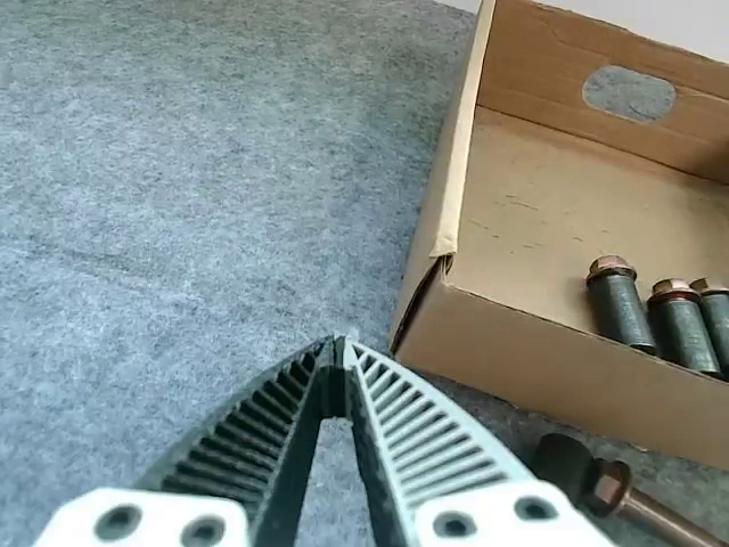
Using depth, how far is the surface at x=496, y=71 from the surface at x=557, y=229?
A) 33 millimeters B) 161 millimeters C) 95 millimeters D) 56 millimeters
C
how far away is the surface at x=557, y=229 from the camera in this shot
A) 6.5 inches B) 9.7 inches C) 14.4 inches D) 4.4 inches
B
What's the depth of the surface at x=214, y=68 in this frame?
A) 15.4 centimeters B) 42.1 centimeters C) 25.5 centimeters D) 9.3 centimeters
C
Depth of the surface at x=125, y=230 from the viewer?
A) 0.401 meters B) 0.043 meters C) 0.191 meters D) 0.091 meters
C
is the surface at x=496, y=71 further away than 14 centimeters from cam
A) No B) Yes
B
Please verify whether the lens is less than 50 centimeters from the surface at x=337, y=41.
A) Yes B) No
A
